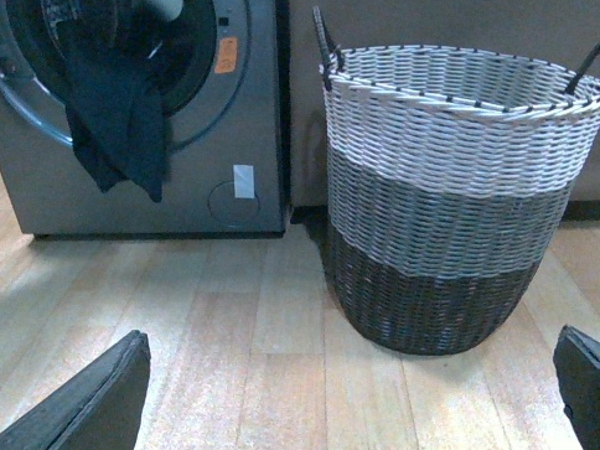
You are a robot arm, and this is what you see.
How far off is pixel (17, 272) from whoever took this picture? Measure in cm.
102 cm

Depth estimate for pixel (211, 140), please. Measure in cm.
91 cm

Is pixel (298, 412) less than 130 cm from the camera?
yes

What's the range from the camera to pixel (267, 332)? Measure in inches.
34 in

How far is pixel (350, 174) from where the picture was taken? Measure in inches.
29 in

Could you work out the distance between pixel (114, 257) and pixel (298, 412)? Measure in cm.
56 cm

